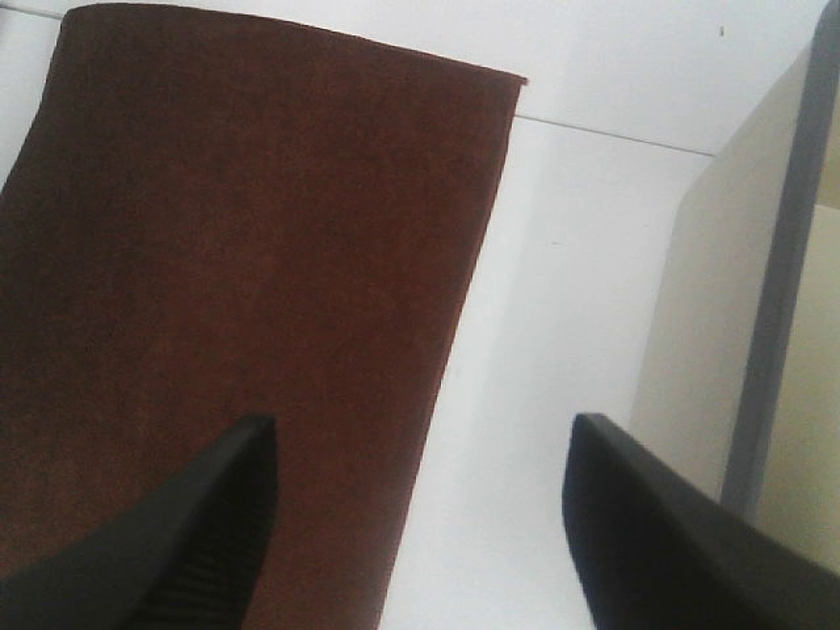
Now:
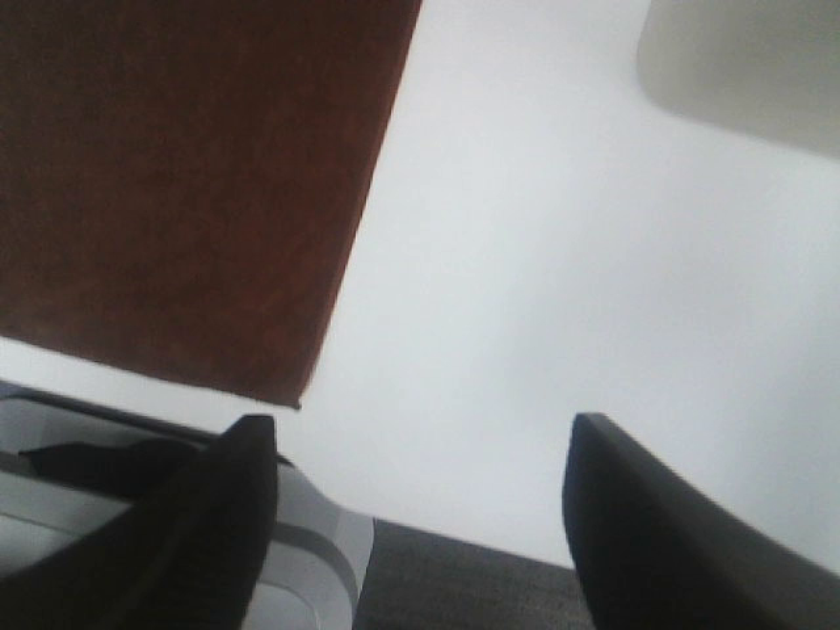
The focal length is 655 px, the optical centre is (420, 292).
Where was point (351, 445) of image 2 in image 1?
out of view
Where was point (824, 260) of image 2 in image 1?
out of view
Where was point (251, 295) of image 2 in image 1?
out of view
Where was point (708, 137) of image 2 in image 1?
out of view
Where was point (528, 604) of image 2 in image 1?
out of view
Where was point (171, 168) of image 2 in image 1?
out of view
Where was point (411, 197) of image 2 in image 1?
out of view
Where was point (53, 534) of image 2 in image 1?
out of view
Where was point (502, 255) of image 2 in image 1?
out of view
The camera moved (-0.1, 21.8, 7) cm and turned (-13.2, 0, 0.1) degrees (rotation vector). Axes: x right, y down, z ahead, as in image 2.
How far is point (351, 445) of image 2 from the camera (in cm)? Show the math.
Same point in image 1: out of view, so can't triangulate
Depth: about 37.2 cm
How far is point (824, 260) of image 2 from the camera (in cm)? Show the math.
Same point in image 1: out of view, so can't triangulate
Depth: about 36.5 cm
